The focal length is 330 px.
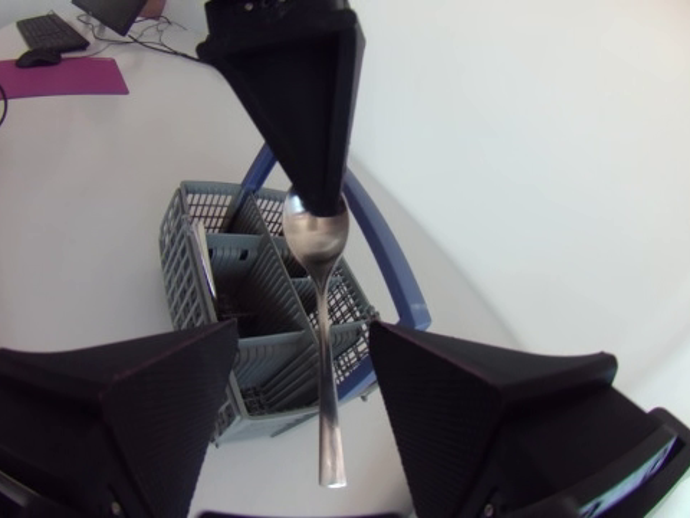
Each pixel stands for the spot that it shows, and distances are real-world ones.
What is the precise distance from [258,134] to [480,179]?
0.527 metres

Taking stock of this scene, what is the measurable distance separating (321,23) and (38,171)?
0.443m

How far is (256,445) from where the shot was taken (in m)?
0.265

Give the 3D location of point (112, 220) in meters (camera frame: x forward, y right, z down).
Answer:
(0.325, -0.282, -0.044)

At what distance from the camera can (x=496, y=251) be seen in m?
0.720

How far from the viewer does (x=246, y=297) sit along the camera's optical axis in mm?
307

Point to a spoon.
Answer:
(321, 289)

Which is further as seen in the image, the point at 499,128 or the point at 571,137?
the point at 499,128

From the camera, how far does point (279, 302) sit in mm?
272

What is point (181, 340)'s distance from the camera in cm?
7.8

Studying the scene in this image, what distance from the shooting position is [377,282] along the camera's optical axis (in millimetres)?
549

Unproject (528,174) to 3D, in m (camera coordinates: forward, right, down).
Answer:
(0.641, 0.420, -0.182)

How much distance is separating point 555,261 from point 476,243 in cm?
20.4

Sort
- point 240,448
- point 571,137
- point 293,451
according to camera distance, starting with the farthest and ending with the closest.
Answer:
point 571,137 → point 293,451 → point 240,448

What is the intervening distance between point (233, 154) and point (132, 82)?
0.342m

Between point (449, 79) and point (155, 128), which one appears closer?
point (155, 128)

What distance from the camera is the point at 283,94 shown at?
0.119 meters

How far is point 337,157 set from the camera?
127 mm
